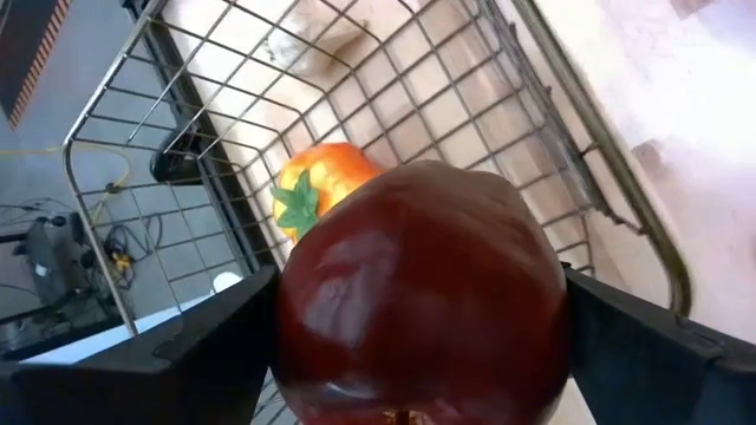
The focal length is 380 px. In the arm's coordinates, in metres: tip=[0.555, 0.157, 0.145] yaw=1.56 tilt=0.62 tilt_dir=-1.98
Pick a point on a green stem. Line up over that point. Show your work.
Green stem: at (299, 204)
Going straight down, the gripper lands at: (416, 282)
Gap right in the image ≈ -0.118 m
Gap up in the image ≈ 0.012 m
Image right, in the arm's axes = (cos(yaw), sin(yaw)) = (cos(1.56), sin(1.56)) = (0.011, 1.000)
Image up, in the arm's axes = (-sin(yaw), cos(yaw)) = (-1.000, 0.011)
Move = gap right · image right + gap up · image up = -0.118 · (0.011, 1.000) + 0.012 · (-1.000, 0.011) = (-0.013, -0.118) m
Target = tip + move = (0.555, 0.157) + (-0.013, -0.118) = (0.542, 0.039) m
Length of the move = √((-0.013)² + (-0.118)²) = 0.119 m
Already lined up (within 0.02 m)? 0.119 ≥ 0.02, so no
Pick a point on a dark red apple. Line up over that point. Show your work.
Dark red apple: at (421, 289)
Going straight down, the gripper lands at: (416, 282)
Gap right in the image ≈ 0.018 m
Gap up in the image ≈ 0.009 m
Image right, in the arm's axes = (cos(yaw), sin(yaw)) = (cos(1.56), sin(1.56)) = (0.011, 1.000)
Image up, in the arm's axes = (-sin(yaw), cos(yaw)) = (-1.000, 0.011)
Move = gap right · image right + gap up · image up = 0.018 · (0.011, 1.000) + 0.009 · (-1.000, 0.011) = (-0.009, 0.018) m
Target = tip + move = (0.555, 0.157) + (-0.009, 0.018) = (0.546, 0.175) m
Length of the move = √((-0.009)² + 0.018²) = 0.02012 m
Already lined up (within 0.02 m)? 0.02012 ≥ 0.02, so no
